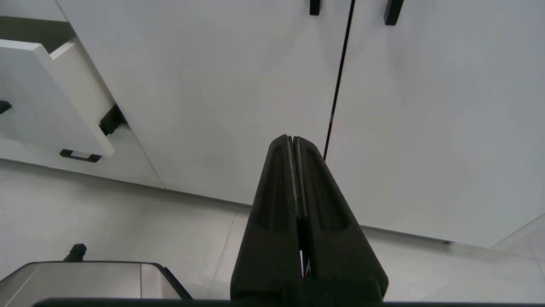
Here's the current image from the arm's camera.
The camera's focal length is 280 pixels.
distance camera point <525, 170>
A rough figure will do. 43cm
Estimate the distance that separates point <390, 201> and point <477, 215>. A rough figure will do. 17cm
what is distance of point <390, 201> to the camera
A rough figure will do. 57cm
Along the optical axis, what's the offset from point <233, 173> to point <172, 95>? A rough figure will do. -15cm
